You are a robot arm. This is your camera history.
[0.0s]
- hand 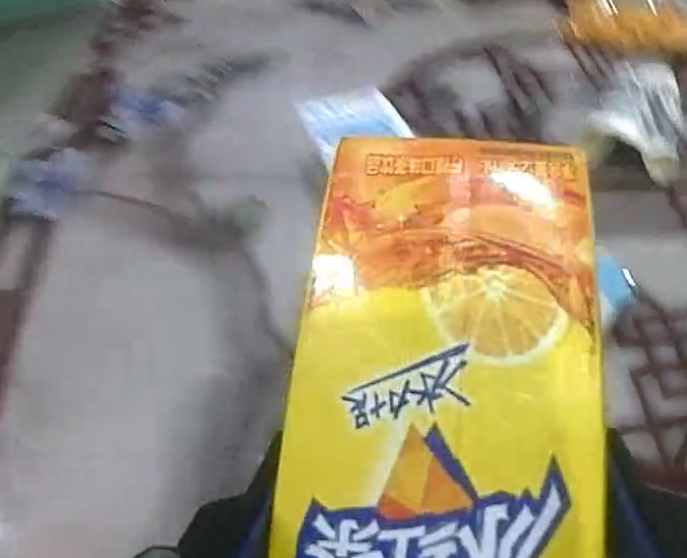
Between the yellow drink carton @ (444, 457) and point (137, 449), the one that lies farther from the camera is point (137, 449).
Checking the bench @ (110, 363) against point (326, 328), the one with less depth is point (326, 328).
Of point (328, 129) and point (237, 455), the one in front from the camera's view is point (237, 455).
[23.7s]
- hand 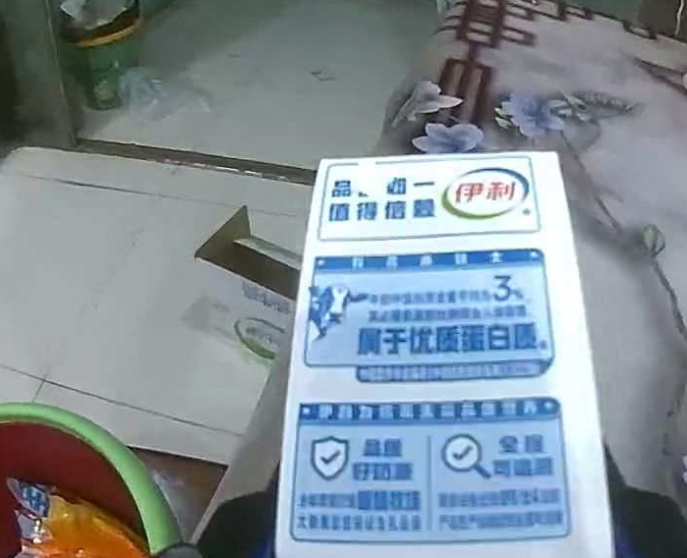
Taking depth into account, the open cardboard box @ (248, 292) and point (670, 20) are 96.8 centimeters apart.
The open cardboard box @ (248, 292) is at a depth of 107.1 centimeters.
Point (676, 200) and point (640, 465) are 22.1 centimeters apart.
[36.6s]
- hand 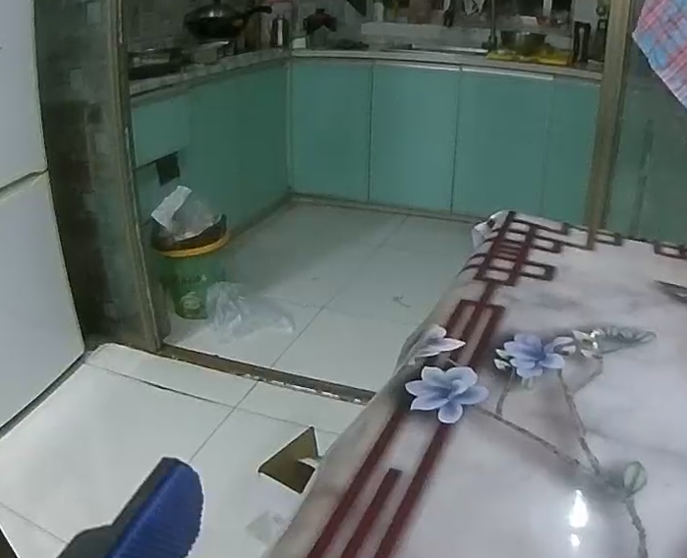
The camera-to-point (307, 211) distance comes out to 291.2 centimeters.
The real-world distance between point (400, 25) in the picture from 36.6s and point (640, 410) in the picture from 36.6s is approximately 293.6 centimeters.
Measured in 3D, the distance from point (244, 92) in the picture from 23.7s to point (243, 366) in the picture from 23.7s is 103.7 centimeters.
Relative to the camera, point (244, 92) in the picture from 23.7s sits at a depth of 186.0 centimeters.
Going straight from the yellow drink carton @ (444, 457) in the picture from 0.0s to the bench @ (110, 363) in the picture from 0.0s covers 20.6 centimeters.
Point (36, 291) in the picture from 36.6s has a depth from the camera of 157.4 centimeters.
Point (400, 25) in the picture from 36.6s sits 295.6 centimeters from the camera.
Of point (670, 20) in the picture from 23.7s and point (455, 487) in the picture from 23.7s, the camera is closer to point (455, 487) in the picture from 23.7s.
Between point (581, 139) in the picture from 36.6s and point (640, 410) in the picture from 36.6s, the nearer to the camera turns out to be point (640, 410) in the picture from 36.6s.
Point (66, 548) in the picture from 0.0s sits 20.2 centimeters from the camera.
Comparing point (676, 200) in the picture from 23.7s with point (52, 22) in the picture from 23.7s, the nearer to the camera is point (676, 200) in the picture from 23.7s.
